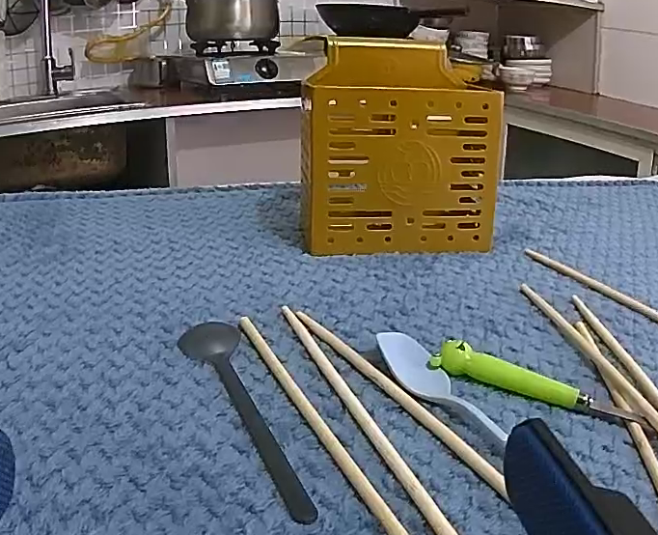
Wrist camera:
**Question:** Estimate how far from the lens pixel x=386, y=316 is.
**Answer:** Looks like 37.4 cm.

**Question:** Need the closer of pixel x=268, y=218 and pixel x=559, y=171 to the camera.
**Answer:** Pixel x=268, y=218, I think.

**Question:** Calculate the distance from pixel x=386, y=316 to pixel x=452, y=260.
**Answer:** Around 11.3 cm.

**Question:** I need to know which is nearer the camera, pixel x=545, y=376 or pixel x=553, y=25.
**Answer:** Pixel x=545, y=376 is the nearer one.

**Question:** the depth at pixel x=578, y=454?
**Answer:** Depth: 25.0 cm.

**Question:** Please tell me the depth of pixel x=452, y=260 as seen from the camera.
**Answer:** Around 46.2 cm.

